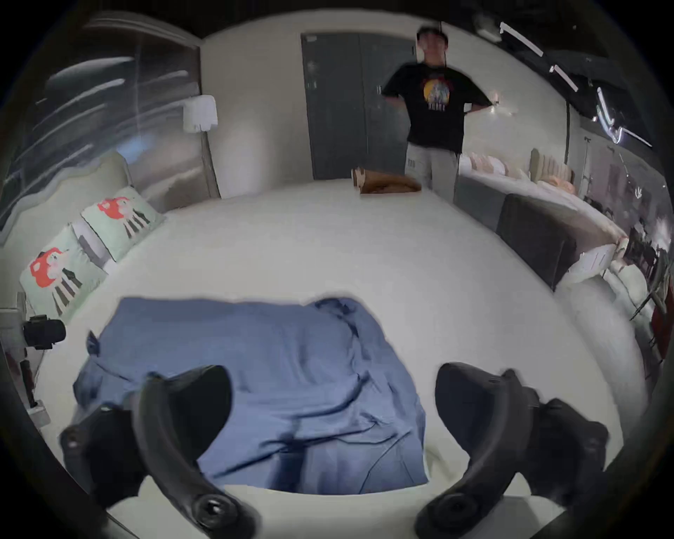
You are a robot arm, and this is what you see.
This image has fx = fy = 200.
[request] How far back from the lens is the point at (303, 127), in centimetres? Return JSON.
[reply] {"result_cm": 204.4}
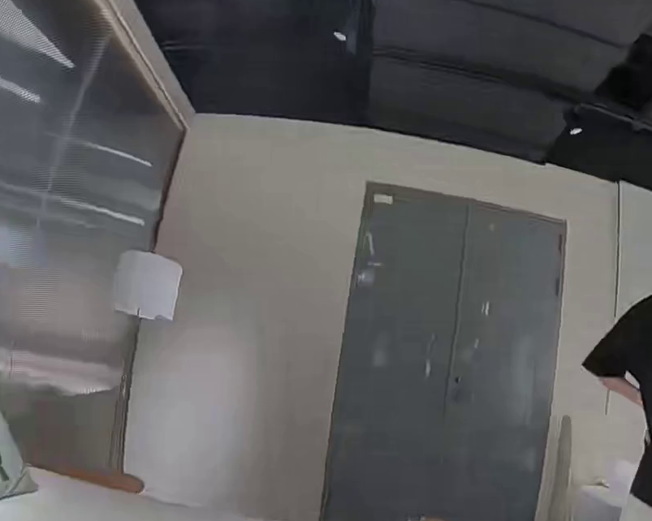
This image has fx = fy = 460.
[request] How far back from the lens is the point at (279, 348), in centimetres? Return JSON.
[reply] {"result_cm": 290.3}
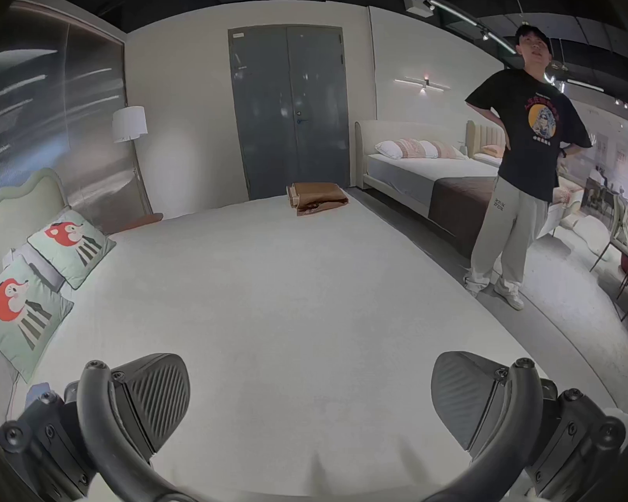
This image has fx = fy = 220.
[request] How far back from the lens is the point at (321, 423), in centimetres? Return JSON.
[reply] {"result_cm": 30.5}
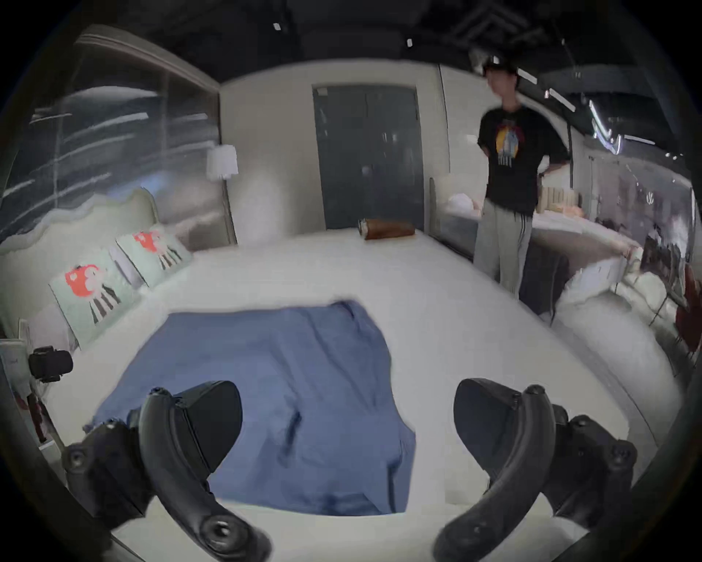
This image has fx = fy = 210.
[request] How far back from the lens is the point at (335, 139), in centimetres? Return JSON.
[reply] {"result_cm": 235.5}
